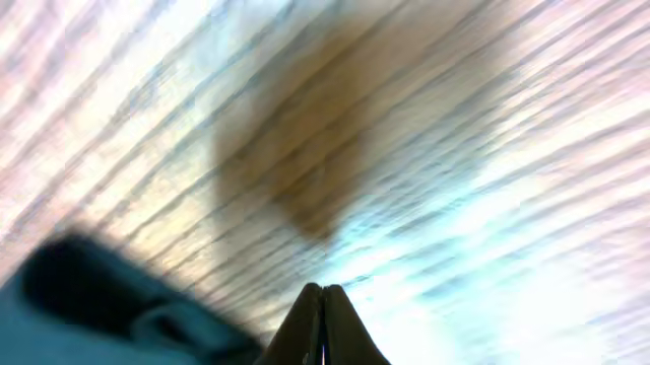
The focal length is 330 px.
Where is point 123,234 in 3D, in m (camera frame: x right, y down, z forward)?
(-0.069, 0.019, 0.114)

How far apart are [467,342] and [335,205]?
0.077 metres

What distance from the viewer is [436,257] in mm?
111

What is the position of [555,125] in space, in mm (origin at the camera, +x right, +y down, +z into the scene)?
(66, -16, 92)

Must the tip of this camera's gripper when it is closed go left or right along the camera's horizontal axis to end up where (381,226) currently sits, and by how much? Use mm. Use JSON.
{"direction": "right", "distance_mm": 20}

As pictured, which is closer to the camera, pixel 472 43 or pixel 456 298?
pixel 472 43

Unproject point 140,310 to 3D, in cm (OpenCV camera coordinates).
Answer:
(-7.0, 5.0, 12.5)

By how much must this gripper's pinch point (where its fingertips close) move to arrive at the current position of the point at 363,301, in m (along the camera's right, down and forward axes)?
(0.015, 0.009, 0.025)

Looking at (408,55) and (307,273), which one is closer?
(408,55)

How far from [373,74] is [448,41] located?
21mm

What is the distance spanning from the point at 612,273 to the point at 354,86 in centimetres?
10.8

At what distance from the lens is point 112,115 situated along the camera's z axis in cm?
9.7

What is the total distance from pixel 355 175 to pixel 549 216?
0.207ft

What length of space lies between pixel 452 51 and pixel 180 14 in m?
0.072

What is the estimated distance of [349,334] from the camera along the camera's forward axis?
6.3 centimetres

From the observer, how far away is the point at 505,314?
0.119 meters

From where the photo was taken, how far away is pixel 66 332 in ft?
0.430

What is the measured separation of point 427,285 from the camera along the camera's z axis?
11.6 cm

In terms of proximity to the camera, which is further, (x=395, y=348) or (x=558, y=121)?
(x=395, y=348)

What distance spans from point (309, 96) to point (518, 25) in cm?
5.7

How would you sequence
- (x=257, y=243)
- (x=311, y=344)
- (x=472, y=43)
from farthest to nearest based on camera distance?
(x=257, y=243), (x=472, y=43), (x=311, y=344)

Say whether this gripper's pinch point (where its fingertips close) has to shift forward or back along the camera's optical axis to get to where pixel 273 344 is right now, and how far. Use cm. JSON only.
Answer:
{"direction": "back", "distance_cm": 3.4}

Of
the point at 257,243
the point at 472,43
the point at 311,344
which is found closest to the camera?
the point at 311,344

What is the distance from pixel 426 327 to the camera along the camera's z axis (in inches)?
4.85

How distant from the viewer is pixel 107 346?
0.437 ft

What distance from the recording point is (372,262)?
0.113 meters

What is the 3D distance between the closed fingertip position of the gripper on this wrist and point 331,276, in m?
0.022
